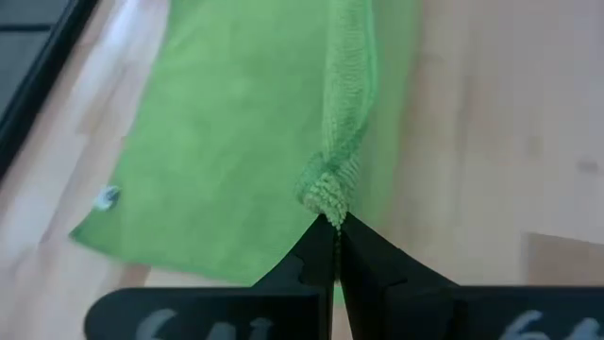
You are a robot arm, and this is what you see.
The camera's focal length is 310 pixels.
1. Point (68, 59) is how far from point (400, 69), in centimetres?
Straight line: 39.7 centimetres.
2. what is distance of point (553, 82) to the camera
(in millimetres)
Close to 217 millimetres.
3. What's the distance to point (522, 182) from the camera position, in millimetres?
Somewhere near 200 millimetres.
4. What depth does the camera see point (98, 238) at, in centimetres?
Around 27.3 centimetres.
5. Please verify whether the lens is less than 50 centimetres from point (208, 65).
Yes
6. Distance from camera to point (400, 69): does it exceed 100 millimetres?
Yes
